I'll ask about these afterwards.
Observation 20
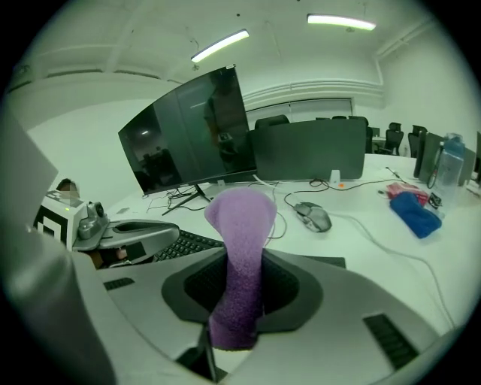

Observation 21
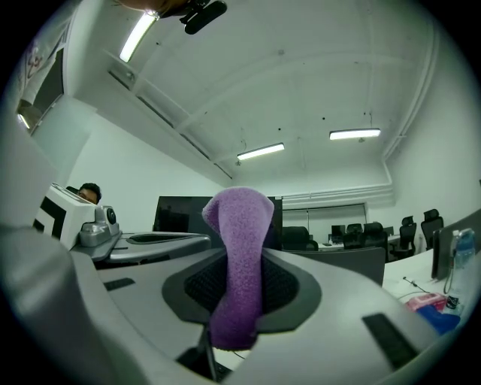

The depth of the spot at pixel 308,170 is three hundred twelve centimetres.
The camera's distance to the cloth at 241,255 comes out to nine centimetres.
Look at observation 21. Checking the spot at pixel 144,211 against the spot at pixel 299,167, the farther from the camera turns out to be the spot at pixel 299,167.
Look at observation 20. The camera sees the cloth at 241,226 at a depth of ten centimetres.
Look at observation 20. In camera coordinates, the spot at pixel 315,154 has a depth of thirty-nine centimetres.
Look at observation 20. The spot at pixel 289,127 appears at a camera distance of thirty-eight centimetres.
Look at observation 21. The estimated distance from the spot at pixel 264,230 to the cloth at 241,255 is three centimetres.
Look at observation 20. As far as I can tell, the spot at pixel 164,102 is twenty-nine centimetres from the camera.
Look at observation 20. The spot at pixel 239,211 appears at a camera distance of ten centimetres.
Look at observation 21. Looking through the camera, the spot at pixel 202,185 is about three hundred thirty-four centimetres away.
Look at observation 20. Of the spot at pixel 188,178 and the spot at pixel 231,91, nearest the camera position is the spot at pixel 231,91.
